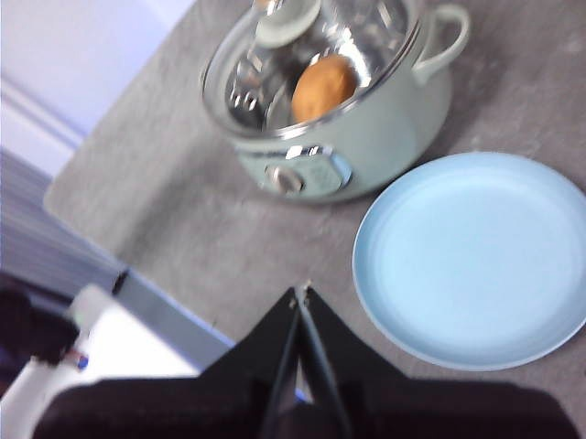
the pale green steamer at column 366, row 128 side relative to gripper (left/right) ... Right
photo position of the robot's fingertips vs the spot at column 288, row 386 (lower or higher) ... Higher
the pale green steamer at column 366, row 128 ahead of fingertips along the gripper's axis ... 9.9 inches
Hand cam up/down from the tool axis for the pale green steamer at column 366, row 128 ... Up
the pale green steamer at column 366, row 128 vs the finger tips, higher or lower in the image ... Higher
